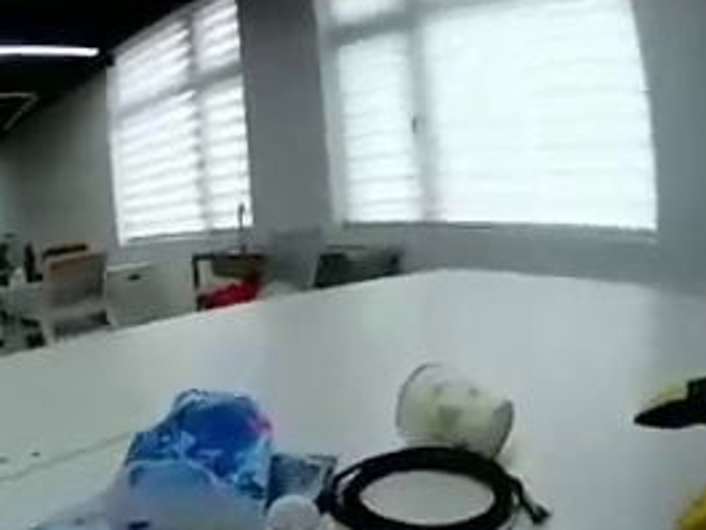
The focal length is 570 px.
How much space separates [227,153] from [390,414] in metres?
3.724

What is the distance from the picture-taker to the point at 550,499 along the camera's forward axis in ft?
1.164

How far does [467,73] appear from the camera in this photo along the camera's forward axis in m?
2.751

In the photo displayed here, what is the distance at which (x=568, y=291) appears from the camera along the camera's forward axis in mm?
1290

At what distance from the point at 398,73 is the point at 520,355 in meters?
2.580

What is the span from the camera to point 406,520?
1.083 feet

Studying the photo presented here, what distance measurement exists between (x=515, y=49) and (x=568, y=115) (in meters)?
0.438

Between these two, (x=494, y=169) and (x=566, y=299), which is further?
(x=494, y=169)

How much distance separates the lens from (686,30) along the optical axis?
1948 millimetres

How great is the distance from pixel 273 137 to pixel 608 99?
7.001 feet

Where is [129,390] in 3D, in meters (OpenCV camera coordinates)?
(-0.258, 0.140, 0.603)

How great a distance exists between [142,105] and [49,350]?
425.1 centimetres

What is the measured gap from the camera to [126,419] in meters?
0.514

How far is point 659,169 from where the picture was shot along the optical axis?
6.900 feet

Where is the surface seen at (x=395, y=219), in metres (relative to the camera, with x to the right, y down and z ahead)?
(0.233, -0.250, 3.082)

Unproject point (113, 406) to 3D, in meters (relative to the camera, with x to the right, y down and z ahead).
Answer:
(-0.255, 0.145, 0.548)

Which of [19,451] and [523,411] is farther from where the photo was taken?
[523,411]

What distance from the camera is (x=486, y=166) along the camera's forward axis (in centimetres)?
271.8

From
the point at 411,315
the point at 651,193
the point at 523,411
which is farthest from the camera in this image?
the point at 651,193

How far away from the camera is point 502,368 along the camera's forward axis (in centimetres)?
67.1

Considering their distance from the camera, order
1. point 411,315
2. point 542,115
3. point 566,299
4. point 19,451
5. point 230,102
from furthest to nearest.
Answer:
point 230,102
point 542,115
point 566,299
point 411,315
point 19,451

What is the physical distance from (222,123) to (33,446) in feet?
12.542

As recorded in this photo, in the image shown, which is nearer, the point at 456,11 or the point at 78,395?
the point at 78,395
